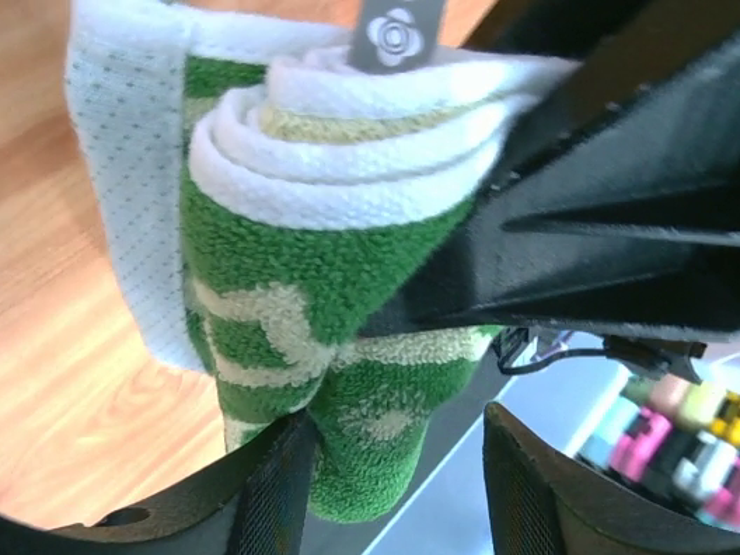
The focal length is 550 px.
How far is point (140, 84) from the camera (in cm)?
8.0
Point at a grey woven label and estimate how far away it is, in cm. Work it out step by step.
Position in the image: (397, 34)
Opposite edges: (353, 37), (436, 37)
Size in pixels = 436 - 353 = 83 px
Actual size ≈ 1.2 cm
Depth = focal length * actual size / size in pixels = 550 * 1.2 / 83 = 8.0 cm
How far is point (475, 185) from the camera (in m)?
0.08
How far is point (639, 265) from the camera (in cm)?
9.9
